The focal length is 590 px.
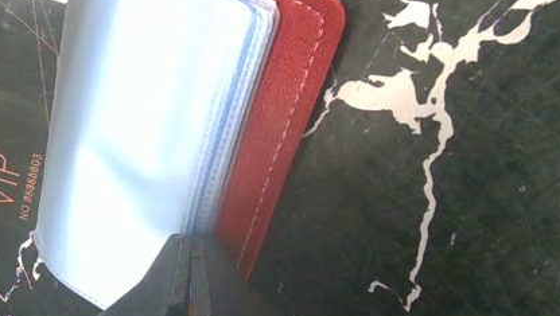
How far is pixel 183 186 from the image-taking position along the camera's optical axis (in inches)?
5.61

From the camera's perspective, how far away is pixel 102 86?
0.482 feet

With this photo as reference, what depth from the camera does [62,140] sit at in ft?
0.515

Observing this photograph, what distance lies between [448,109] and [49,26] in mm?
100

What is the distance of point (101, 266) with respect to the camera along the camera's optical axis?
16.1 cm

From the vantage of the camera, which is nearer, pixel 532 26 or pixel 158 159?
pixel 532 26

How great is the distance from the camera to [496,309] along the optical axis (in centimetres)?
12.6

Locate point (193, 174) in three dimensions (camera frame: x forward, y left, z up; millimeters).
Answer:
(141, 21, -4)

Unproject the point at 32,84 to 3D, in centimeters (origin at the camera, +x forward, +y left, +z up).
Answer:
(15.2, 6.8, 2.0)

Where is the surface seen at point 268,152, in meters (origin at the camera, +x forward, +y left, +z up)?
(0.137, 0.003, 0.001)

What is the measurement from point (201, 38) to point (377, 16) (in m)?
0.039

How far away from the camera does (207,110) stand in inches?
5.33

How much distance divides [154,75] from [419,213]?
6.9 cm

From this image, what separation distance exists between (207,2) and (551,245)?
86mm

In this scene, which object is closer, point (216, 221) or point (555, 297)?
point (555, 297)

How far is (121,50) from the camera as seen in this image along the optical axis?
0.142 m

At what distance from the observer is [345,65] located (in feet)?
0.422

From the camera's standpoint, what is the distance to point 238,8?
12.7 cm

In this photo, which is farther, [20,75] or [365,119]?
[20,75]

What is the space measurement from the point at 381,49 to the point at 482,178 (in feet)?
0.108

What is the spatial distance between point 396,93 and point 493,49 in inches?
0.78
